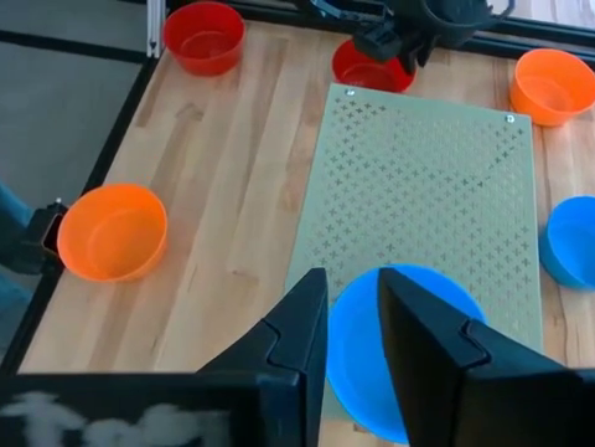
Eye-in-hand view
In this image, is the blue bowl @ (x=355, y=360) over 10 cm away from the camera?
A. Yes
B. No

A. Yes

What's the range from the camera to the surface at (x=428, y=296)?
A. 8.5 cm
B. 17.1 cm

A. 8.5 cm

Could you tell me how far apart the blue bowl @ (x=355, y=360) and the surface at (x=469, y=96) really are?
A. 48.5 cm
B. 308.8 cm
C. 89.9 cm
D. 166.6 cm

A. 48.5 cm

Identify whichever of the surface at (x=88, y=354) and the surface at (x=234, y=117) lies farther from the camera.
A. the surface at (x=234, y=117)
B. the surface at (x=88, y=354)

A. the surface at (x=234, y=117)

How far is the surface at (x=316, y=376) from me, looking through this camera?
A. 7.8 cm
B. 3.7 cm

A. 7.8 cm

